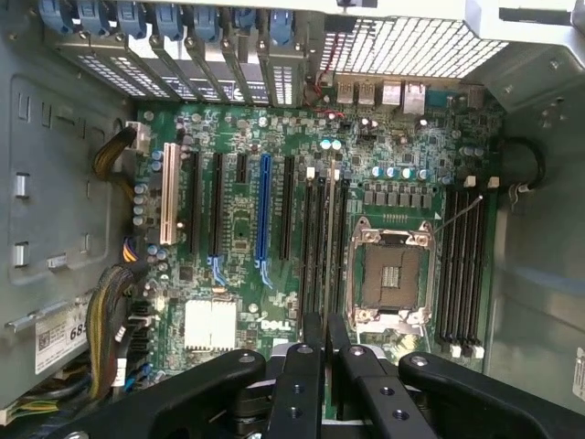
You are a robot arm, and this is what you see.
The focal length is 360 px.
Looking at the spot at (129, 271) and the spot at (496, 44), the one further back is the spot at (129, 271).
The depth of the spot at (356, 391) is 9.1 centimeters.
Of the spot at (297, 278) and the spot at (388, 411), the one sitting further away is the spot at (297, 278).
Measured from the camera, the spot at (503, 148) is 31.1 centimeters away.
